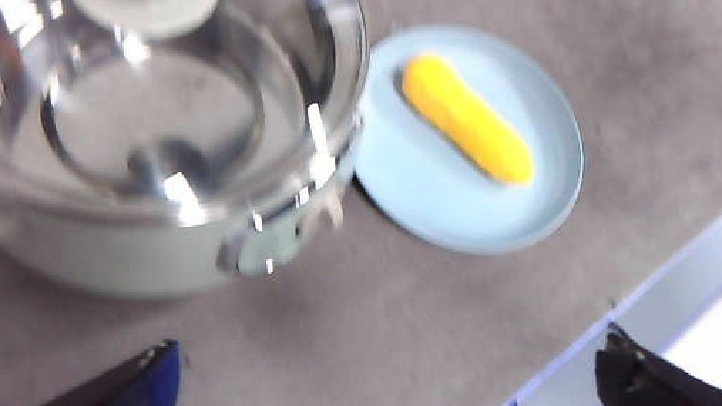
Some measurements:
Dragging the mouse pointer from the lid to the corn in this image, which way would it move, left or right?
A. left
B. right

B.

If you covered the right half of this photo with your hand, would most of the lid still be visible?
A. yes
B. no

A.

